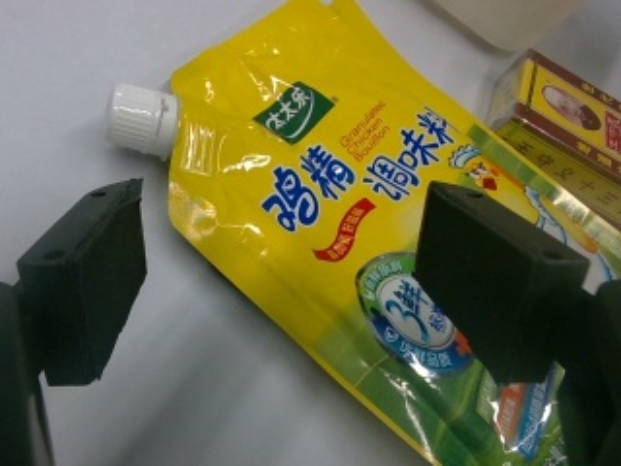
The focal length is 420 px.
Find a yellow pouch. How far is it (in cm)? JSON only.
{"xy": [323, 133], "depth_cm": 16.6}
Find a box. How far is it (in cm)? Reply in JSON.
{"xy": [594, 144], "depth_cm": 19.3}
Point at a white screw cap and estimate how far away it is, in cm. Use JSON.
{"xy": [142, 109], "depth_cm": 13.0}
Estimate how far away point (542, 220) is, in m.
0.160
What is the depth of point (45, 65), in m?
0.157
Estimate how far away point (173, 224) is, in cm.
13.1
